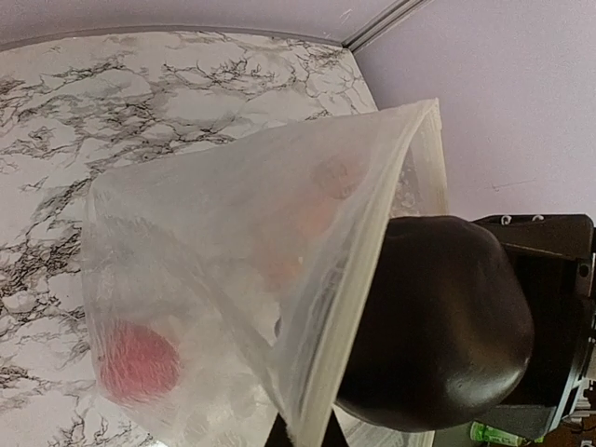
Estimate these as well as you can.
**Of pixel column 60, row 225 and pixel column 237, row 127, which has the smaller depth? Reply in plain English.**
Pixel column 60, row 225, by the look of it.

**Find the distance between pixel column 41, row 263 and the camera. Report lengths in cm. Reply in plain English.**
The camera is 25.3 cm from pixel column 41, row 263.

**Determine whether pixel column 109, row 386 or pixel column 459, row 321 is closer to the camera. Reply in plain English.**
Going with pixel column 459, row 321.

**Along the viewing direction, how far away is pixel column 85, row 206, in cm? Reply in plain English.**
Roughly 29.5 cm from the viewpoint.

**At what distance from the camera does pixel column 245, row 88 appear, in cm? Reply in plain English.**
It's roughly 46.3 cm from the lens.

**If you stretched a string from pixel column 109, row 386 straight to pixel column 41, row 263, how long would it be, in cm? Reply in plain English.**
About 15.1 cm.

